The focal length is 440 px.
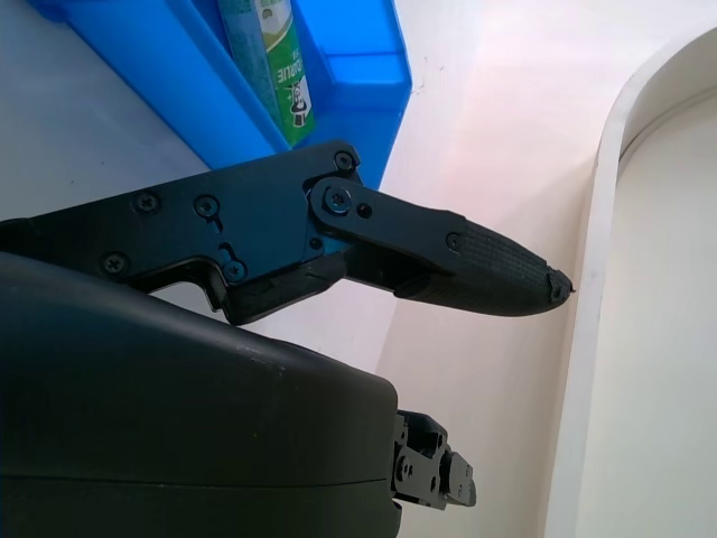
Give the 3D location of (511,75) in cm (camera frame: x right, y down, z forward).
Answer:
(28.3, -38.4, 86.4)

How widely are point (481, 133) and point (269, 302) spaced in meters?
0.835

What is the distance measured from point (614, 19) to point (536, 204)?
0.422 m

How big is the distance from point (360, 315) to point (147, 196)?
459 millimetres

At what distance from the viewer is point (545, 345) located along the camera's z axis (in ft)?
2.183

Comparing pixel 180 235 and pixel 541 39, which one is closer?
pixel 180 235

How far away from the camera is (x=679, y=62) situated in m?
0.656

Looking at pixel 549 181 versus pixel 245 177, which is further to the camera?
pixel 549 181

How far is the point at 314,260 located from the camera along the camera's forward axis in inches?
3.35

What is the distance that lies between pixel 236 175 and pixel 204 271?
1.9 centimetres

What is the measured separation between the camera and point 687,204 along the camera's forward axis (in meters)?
0.687

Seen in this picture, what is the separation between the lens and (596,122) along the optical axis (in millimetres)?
792

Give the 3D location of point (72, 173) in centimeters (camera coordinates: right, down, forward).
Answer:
(-13.2, -4.3, 19.5)

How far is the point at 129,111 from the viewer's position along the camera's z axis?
217 mm

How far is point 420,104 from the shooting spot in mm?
605

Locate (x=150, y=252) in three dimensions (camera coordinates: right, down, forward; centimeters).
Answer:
(-3.7, -0.3, 7.4)

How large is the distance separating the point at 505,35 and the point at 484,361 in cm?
66.8

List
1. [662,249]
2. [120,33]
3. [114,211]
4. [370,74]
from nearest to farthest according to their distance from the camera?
[114,211]
[120,33]
[370,74]
[662,249]

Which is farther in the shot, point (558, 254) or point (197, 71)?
point (558, 254)

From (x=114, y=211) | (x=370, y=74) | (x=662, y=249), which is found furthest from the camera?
(x=662, y=249)

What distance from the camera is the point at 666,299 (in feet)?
2.127

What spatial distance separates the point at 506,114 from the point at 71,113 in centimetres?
79.4

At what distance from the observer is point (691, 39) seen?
2.066 ft
